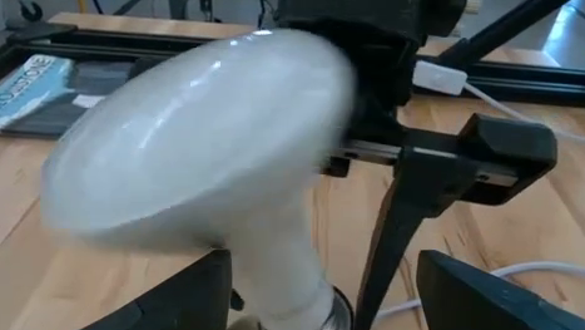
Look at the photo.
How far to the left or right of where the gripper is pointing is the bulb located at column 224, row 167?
That's 0.025 m to the left.
